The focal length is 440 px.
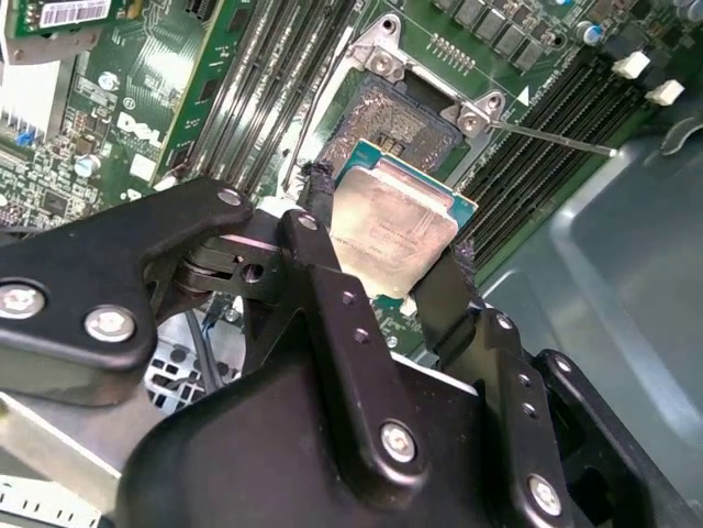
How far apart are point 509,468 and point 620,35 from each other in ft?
0.554

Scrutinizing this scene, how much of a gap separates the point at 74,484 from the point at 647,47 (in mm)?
228

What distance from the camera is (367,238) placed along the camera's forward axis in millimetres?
146

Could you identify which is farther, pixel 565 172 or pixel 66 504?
pixel 66 504

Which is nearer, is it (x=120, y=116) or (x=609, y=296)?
(x=609, y=296)

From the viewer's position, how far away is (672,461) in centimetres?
12.5

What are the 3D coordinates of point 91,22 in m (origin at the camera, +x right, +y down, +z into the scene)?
(-0.086, -0.080, 0.144)

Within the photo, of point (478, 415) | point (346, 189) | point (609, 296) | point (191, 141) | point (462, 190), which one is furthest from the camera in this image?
point (462, 190)

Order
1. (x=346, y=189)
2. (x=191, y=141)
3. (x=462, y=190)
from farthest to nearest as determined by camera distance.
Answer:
(x=462, y=190), (x=191, y=141), (x=346, y=189)

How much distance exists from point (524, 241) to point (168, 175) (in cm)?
18.0

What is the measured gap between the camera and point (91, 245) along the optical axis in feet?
0.233

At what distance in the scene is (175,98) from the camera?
0.638ft

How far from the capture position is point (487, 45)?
6.97 inches

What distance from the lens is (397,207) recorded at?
0.139 metres

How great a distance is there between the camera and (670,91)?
0.168 metres

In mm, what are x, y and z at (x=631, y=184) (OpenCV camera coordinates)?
(125, -34, 192)

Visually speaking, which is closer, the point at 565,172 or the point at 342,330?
the point at 342,330

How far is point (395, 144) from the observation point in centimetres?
19.9

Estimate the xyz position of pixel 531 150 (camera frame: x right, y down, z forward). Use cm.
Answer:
(8.3, -5.1, 19.9)

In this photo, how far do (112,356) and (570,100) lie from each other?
0.650 ft

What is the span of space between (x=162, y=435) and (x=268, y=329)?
4.5cm

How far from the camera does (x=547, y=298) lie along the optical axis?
0.659 ft

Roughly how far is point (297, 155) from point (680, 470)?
0.181 metres
